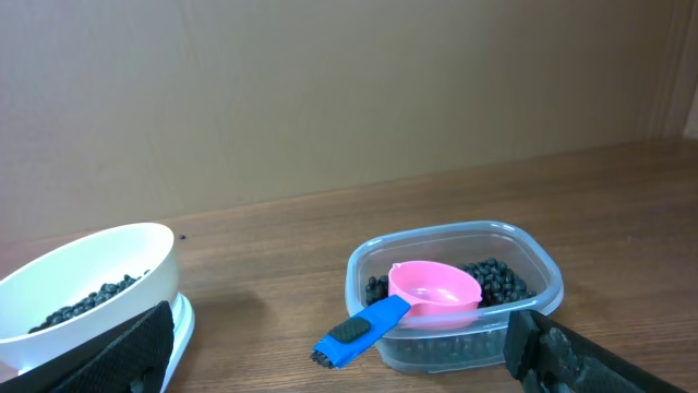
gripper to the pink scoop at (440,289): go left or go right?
right

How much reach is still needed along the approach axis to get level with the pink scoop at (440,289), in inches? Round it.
7 in

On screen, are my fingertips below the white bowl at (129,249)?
yes

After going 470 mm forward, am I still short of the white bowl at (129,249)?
no

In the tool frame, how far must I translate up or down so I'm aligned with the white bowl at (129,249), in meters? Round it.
down by 0.15 m

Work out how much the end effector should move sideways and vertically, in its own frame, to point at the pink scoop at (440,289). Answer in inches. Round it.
right by 3 in and down by 5 in

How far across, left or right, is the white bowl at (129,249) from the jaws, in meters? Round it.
left by 0.25 m

